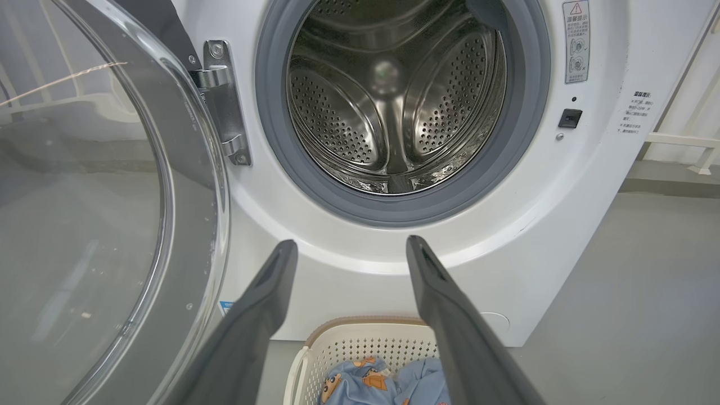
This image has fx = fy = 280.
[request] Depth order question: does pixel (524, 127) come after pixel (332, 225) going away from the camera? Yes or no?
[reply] No.
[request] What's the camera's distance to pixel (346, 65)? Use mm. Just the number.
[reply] 590
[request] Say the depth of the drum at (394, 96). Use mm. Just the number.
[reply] 614
